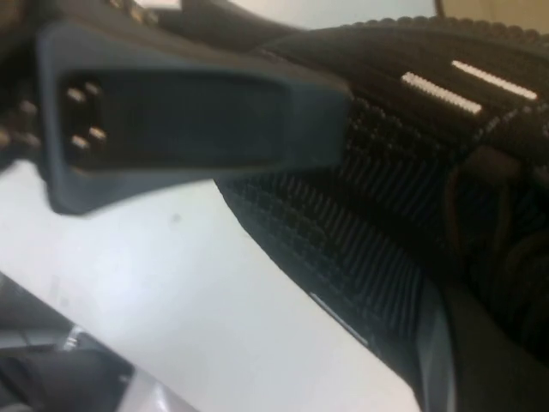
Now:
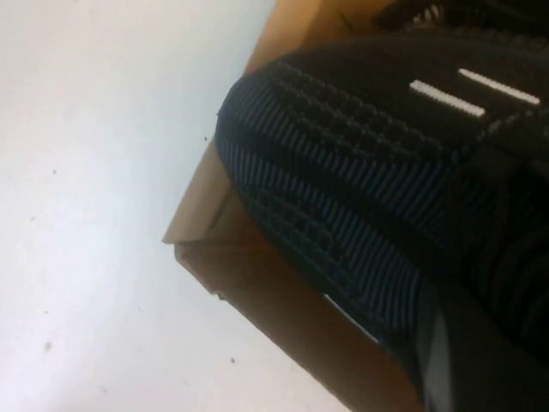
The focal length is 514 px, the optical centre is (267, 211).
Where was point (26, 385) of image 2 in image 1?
[151, 264]
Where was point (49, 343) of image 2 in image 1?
[176, 215]
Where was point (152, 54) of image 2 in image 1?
out of view
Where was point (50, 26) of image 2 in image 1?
out of view
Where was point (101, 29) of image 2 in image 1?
out of view
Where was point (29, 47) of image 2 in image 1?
out of view
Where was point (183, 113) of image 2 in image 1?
out of view
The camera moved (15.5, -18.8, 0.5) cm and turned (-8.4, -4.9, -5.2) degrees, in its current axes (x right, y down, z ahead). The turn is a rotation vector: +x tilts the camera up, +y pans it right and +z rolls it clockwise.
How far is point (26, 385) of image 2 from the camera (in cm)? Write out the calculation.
Same point in image 1: (151, 264)
Lens distortion: small
Corrected for the turn = (151, 264) rotated by (8.4, 4.9, 5.2) degrees = (196, 180)
Parallax in y = 180 - 385 = -205 px
Pixels from centre = 180 - 211 = -31 px
Depth = (focal length * move down - pixels from centre * move ahead) / parallax = (514 * (-18.8) - (-31) * 0.5) / (-205) = (-9663.2 - (-15.5)) / (-205) = -9647.7 / (-205) = 47.1 cm
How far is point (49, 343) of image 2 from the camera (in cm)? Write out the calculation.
Same point in image 1: (176, 215)
Lens distortion: small
Corrected for the turn = (176, 215) rotated by (8.4, 4.9, 5.2) degrees = (223, 133)
Parallax in y = 133 - 343 = -210 px
Pixels from centre = 133 - 211 = -78 px
Depth = (focal length * move down - pixels from centre * move ahead) / parallax = (514 * (-18.8) - (-78) * 0.5) / (-210) = (-9663.2 - (-39)) / (-210) = -9624.2 / (-210) = 45.8 cm
